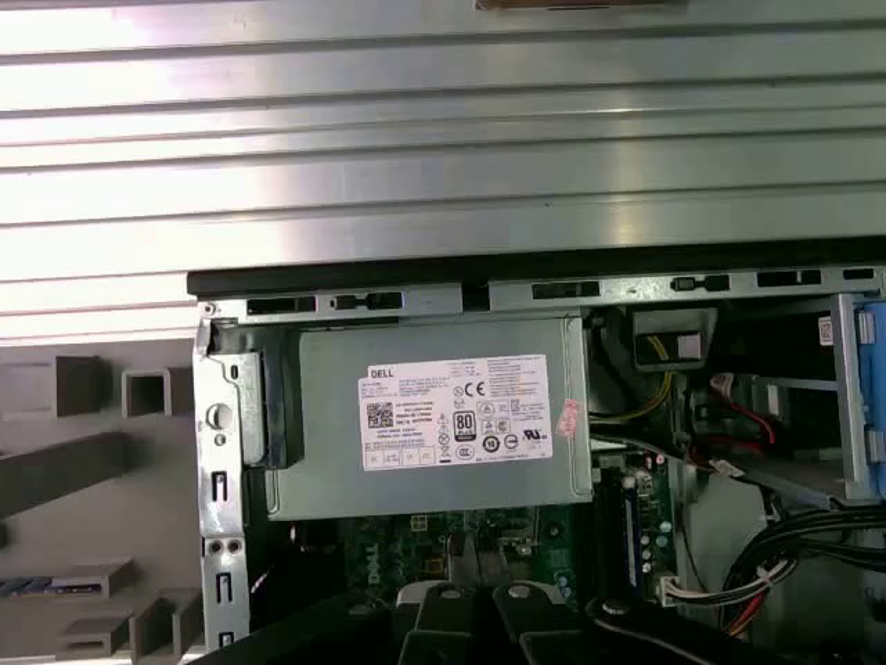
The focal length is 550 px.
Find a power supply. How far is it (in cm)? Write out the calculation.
Pixel: (436, 414)
Endpoints: (303, 421), (573, 406)
Size in pixels = sqrt((573 - 303)^2 + (421 - 406)^2) = 270 px
Actual size: about 11.0 cm
Depth = focal length * actual size / size in pixels = 550 * 11.0 / 270 = 22.4 cm
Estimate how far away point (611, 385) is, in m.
0.378
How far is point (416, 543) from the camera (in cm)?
35.9
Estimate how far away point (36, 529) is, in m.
0.366
